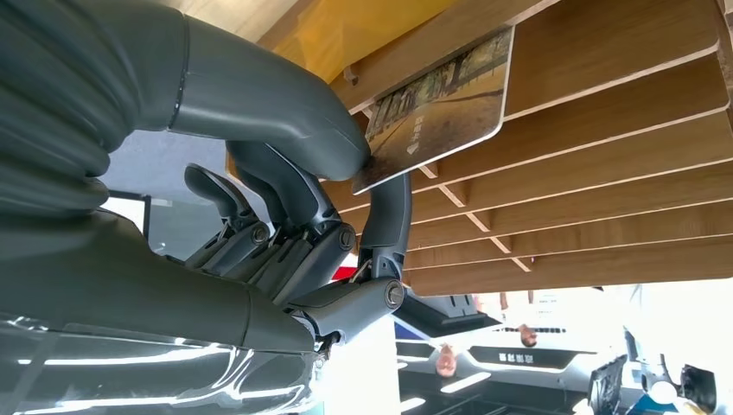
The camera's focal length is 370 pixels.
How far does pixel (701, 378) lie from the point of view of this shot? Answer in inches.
59.6 inches
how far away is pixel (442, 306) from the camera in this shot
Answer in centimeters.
133.6 centimeters
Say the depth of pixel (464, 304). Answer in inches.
55.7 inches
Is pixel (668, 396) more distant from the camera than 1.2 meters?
Yes
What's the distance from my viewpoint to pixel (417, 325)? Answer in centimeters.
125.2 centimeters
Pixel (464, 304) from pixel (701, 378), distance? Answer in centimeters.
105.7 centimeters
